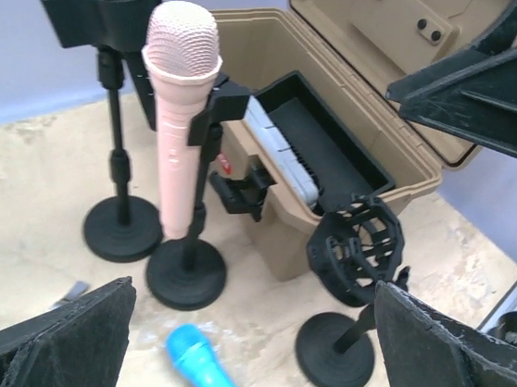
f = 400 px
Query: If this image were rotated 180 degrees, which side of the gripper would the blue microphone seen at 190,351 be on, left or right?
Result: right
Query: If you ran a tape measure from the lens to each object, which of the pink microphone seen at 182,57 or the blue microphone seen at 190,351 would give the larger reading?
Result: the blue microphone
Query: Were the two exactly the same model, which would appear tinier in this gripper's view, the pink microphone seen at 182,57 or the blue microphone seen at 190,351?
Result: the blue microphone
